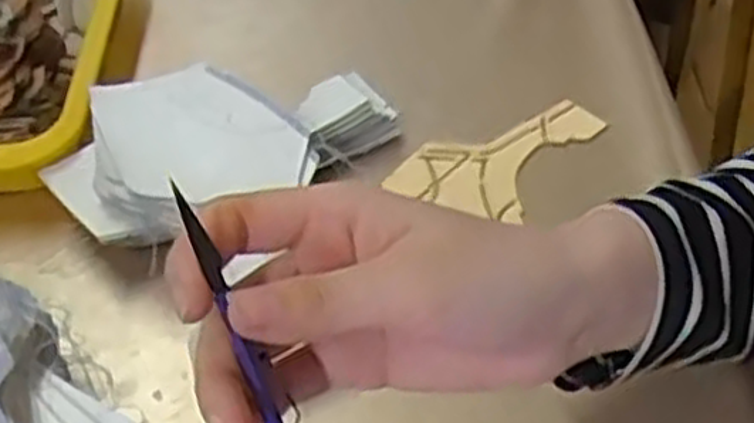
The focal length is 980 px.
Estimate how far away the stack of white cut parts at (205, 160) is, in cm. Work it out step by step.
Opposite edges: (55, 197), (355, 72)
Physical span: about 17.2 cm
Apparent span = sqrt((355 - 55)^2 + (197 - 72)^2) = 325 px
Distance = focal length * physical span / apparent span = 980 * 17.2 / 325 = 51.9 cm
